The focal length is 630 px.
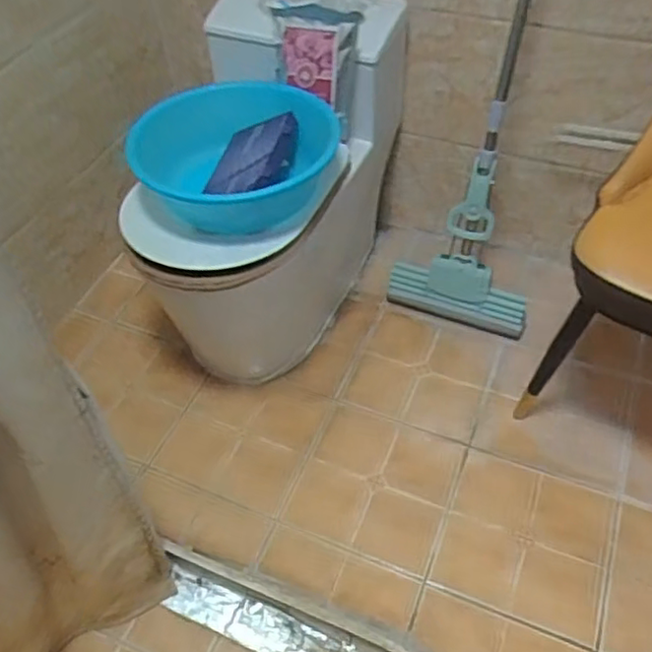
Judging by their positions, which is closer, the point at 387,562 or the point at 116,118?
the point at 387,562

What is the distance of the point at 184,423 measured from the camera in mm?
1335

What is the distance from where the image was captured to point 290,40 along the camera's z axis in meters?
1.14

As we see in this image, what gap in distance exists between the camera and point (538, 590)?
3.706 feet

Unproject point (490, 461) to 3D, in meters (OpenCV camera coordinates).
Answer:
(0.340, 0.280, 1.306)

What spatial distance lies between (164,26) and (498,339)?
3.494 ft

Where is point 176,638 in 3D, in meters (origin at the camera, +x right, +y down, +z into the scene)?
(-0.260, 0.544, 1.101)

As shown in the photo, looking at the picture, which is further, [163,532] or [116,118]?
[116,118]

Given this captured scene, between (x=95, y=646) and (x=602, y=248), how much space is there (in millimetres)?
1090

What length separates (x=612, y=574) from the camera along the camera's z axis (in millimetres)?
1158

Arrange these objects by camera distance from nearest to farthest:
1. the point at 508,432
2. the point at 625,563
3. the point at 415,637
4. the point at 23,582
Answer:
the point at 23,582
the point at 415,637
the point at 625,563
the point at 508,432

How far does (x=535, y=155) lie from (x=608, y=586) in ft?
2.91

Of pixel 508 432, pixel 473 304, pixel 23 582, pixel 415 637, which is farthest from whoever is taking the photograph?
pixel 473 304

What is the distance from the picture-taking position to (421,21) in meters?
1.24

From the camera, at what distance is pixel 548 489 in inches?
49.62

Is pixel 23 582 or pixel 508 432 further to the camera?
pixel 508 432

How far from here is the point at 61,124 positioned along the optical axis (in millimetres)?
1321

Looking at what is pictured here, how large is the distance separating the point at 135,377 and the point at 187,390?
0.404 ft

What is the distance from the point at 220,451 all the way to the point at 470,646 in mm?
596

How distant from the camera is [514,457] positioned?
51.48 inches

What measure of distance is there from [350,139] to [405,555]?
831mm

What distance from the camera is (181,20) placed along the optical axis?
4.773 ft

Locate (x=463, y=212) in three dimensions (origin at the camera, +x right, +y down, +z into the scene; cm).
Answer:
(29.2, -24.2, 134.6)
